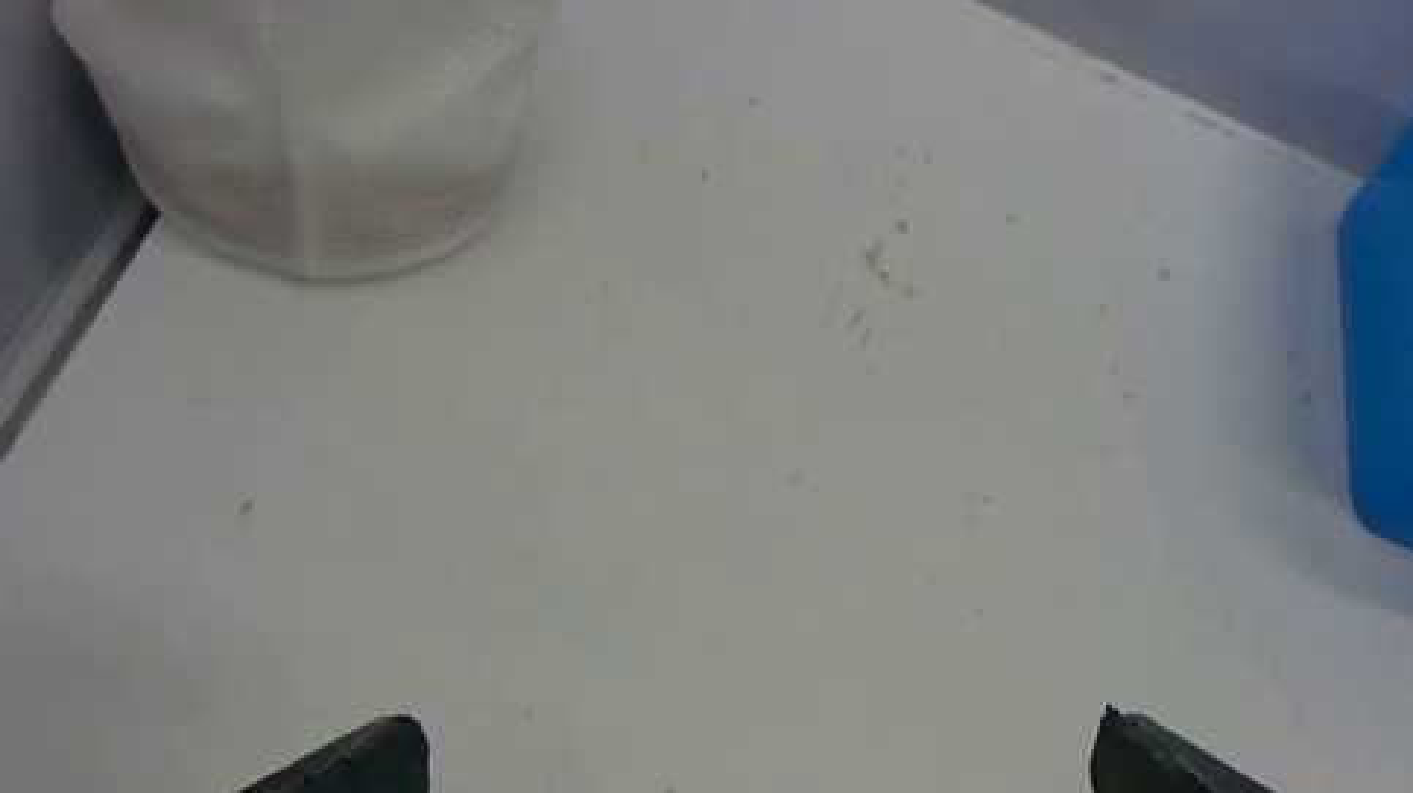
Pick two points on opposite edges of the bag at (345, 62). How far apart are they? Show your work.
Actual size ≈ 15.8 cm
Opposite edges: (86, 62), (530, 62)
Size in the image = 530 - 86 = 444 px
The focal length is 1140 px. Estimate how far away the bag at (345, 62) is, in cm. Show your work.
Distance = focal length · actual size / size in the image = 1140 · 15.8 / 444 = 40.6 cm
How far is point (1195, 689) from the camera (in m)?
0.542
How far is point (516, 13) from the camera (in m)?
0.436
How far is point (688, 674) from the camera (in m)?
0.462
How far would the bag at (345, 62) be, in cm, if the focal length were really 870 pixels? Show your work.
Distance = focal length · actual size / size in the image = 870 · 15.8 / 444 = 31.0 cm
